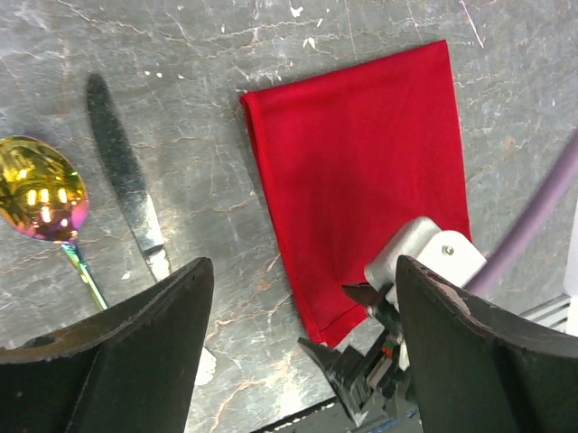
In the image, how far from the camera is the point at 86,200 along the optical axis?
0.230 meters

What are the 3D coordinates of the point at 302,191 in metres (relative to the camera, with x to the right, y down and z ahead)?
(0.011, -0.021, 0.325)

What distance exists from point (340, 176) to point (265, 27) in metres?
0.134

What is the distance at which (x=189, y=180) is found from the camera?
0.900ft

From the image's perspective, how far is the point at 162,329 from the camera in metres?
0.098

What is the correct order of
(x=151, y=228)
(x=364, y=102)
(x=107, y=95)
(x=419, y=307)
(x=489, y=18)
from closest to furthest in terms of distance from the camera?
(x=419, y=307) → (x=107, y=95) → (x=151, y=228) → (x=364, y=102) → (x=489, y=18)

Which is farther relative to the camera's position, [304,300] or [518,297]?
[518,297]

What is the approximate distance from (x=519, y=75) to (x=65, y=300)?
1.787 feet

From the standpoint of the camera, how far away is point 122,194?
0.251m

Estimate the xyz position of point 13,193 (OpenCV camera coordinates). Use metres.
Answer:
(-0.132, -0.011, 0.193)

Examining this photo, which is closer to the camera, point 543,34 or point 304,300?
point 304,300

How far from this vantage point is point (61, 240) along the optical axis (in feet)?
0.760

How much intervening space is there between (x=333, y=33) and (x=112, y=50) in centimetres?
17.1

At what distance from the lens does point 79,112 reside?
0.232 metres

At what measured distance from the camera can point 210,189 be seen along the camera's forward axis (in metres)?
0.284

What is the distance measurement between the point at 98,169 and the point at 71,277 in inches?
2.70

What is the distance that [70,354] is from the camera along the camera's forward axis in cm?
6.6
